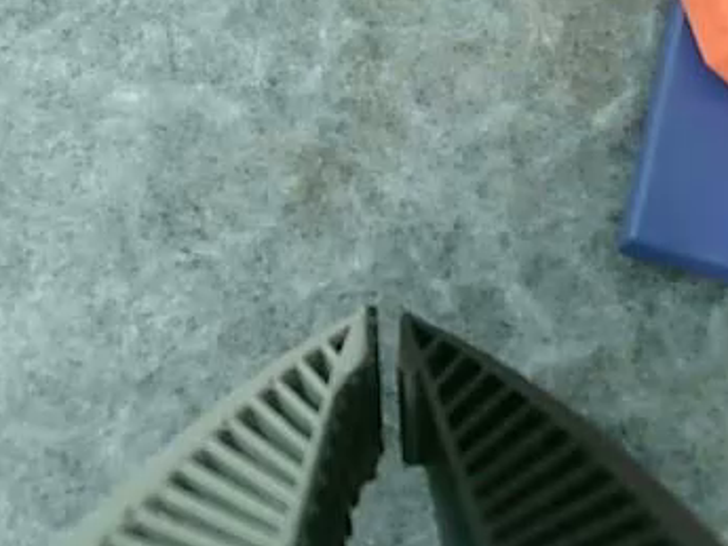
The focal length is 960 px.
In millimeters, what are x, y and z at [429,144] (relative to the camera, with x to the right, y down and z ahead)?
(10, -19, 143)

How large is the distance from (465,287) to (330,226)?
2.2 centimetres

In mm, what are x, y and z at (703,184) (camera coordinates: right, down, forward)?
(50, -13, 136)

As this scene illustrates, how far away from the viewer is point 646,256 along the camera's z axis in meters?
0.136

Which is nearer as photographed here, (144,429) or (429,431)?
(429,431)

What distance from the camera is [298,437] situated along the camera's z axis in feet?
0.348

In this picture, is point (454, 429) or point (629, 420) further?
point (629, 420)

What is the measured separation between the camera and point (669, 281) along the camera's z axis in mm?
142

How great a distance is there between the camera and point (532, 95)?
144 mm

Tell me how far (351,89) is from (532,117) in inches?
1.10

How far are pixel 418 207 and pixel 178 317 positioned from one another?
0.038m

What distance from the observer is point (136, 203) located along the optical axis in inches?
5.68

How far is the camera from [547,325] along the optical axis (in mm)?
140

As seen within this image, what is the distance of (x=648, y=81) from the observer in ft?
0.474

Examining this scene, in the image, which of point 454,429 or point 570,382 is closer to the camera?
point 454,429

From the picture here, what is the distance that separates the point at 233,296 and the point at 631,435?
0.061 meters

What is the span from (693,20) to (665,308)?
4.3 centimetres

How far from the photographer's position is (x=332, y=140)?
144 millimetres

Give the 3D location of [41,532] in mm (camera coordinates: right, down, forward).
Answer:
(-44, 35, 140)

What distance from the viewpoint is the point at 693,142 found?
0.448ft

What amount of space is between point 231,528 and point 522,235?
66 mm
